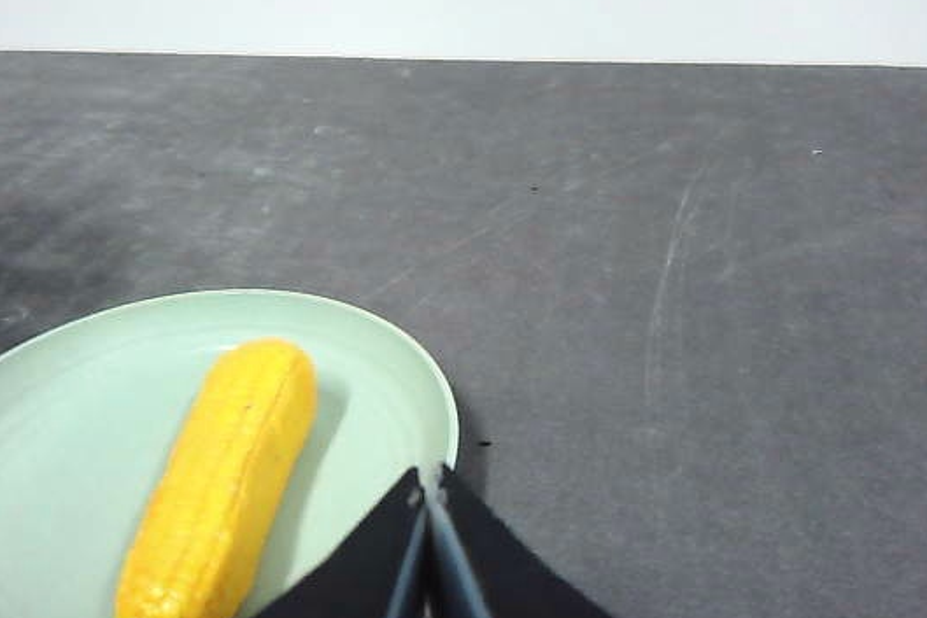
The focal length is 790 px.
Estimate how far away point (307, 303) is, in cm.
35.5
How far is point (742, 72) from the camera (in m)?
0.69
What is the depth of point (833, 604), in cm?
24.7
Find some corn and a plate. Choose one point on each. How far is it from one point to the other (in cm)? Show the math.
Corn: at (188, 576), depth ≈ 21.9 cm
Plate: at (0, 515), depth ≈ 28.2 cm
Difference across the image ≈ 8.6 cm
Depth difference = 28.2 - 21.9 = 6.3 cm
Total distance = sqrt(difference across the image^2 + depth difference^2) = sqrt(8.6^2 + 6.3^2) = 10.7 cm
